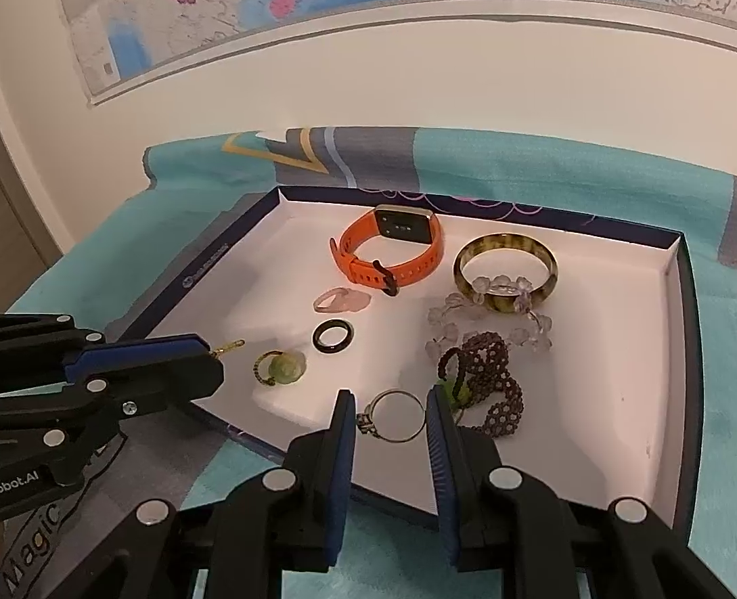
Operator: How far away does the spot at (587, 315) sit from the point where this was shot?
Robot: 20.1 centimeters
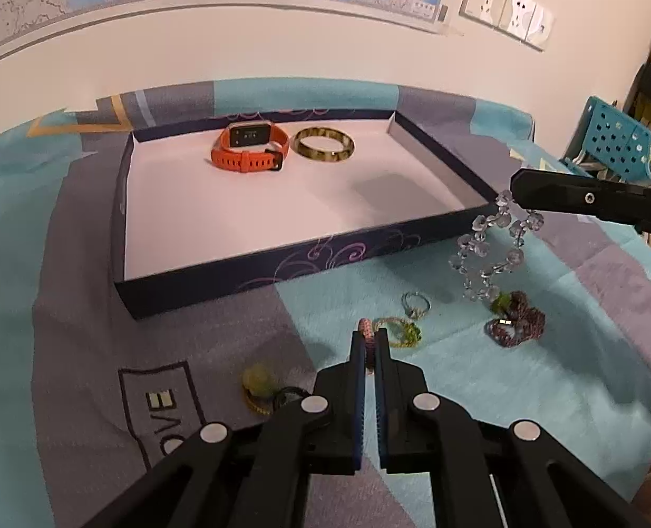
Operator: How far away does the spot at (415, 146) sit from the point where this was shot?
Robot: 33.7 centimeters
